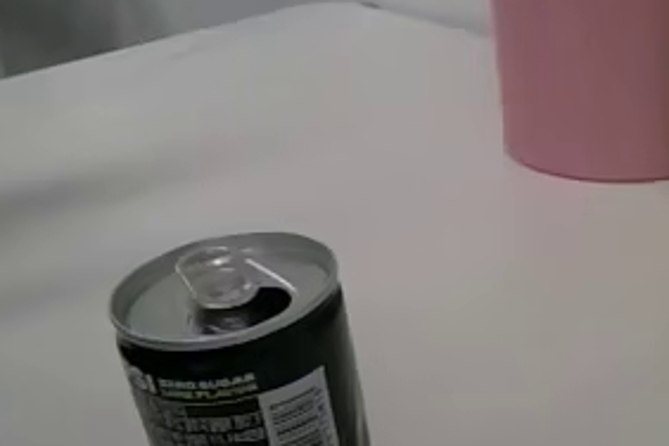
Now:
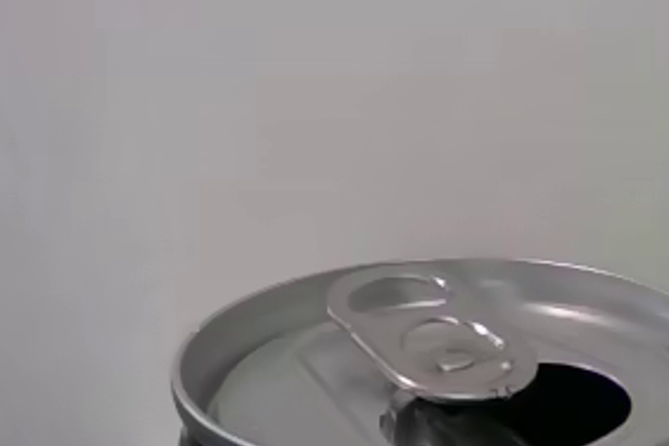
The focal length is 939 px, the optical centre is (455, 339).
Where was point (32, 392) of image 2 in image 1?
out of view
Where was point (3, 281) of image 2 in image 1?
out of view
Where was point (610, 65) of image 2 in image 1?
out of view
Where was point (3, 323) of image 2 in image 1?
out of view
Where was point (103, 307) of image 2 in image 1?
out of view
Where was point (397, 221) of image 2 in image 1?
out of view
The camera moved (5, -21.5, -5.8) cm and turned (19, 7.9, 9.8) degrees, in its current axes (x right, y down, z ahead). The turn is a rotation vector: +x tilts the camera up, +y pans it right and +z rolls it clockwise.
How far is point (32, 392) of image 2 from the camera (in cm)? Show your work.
Same point in image 1: out of view, so can't triangulate
Depth by eye ~ 117.5 cm
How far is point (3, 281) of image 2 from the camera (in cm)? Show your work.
Same point in image 1: out of view, so can't triangulate
Depth by eye ~ 110.8 cm
